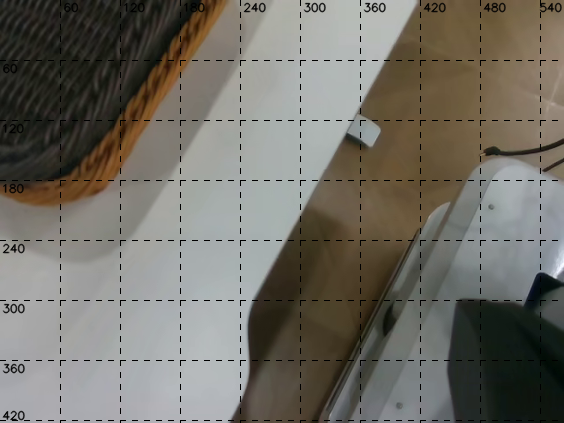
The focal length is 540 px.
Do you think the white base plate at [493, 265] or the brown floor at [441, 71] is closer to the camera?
The white base plate.
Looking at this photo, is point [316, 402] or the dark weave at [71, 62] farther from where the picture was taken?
Point [316, 402].
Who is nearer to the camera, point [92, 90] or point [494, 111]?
Point [92, 90].
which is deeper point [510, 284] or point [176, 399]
Point [510, 284].
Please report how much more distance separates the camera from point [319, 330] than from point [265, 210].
About 77.8 cm.
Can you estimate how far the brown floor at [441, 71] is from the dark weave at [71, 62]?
About 115.2 cm.
